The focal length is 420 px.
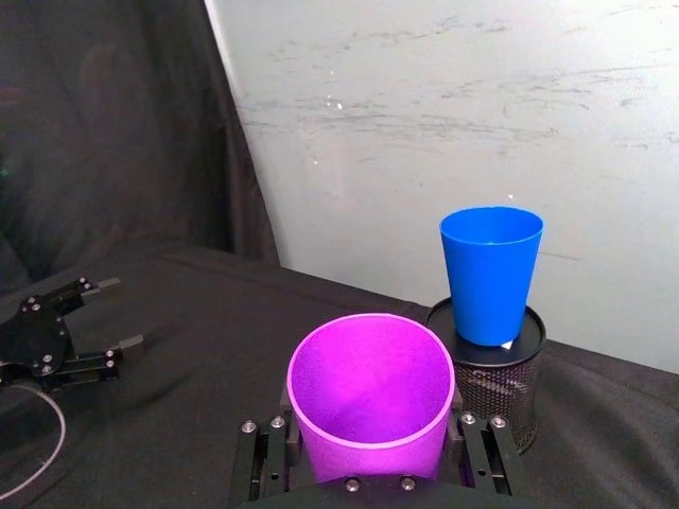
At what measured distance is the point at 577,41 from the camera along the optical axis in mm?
500

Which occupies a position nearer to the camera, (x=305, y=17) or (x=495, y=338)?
(x=495, y=338)

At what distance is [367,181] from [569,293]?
0.398m

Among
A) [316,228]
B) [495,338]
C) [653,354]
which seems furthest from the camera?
[316,228]

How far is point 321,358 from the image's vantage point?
0.524 feet

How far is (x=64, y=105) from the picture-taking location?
28.22 inches

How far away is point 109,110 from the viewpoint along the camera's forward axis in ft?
2.476

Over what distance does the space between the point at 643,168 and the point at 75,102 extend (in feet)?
2.882

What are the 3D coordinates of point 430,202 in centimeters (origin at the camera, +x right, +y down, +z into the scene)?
(16.2, -9.3, 73.7)

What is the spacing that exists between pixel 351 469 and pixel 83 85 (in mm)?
832

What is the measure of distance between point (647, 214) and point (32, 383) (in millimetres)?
698

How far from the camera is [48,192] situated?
2.413 feet

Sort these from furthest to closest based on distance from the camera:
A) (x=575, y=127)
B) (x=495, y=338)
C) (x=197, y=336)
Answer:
(x=575, y=127) → (x=197, y=336) → (x=495, y=338)

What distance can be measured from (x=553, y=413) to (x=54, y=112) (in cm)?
84.8

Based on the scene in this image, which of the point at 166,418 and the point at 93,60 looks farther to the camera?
the point at 93,60

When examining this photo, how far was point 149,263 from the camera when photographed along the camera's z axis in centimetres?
70.8

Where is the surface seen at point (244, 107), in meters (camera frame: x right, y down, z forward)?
(-0.210, -0.330, 0.933)

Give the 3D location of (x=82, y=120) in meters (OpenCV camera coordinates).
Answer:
(-0.454, -0.239, 0.734)

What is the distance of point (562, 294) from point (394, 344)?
1.960 ft

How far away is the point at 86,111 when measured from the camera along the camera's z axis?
0.735 m

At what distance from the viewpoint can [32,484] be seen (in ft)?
1.142

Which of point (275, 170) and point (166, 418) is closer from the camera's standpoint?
point (166, 418)

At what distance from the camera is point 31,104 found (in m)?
0.693
